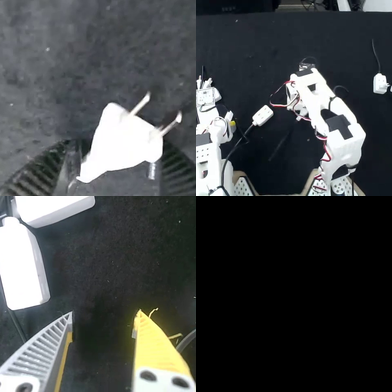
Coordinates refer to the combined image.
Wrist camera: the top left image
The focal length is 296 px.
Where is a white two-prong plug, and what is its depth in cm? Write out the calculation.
Position in the image: (123, 139)
Edge pixels: (96, 128), (160, 158)
Size in pixels = sqrt((160 - 96)^2 + (158 - 128)^2) = 71 px
True size ≈ 2.6 cm
Distance from the camera = focal length * true size / size in pixels = 296 * 2.6 / 71 = 10.8 cm
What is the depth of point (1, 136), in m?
0.112
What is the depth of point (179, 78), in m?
0.099
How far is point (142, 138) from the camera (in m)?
0.111
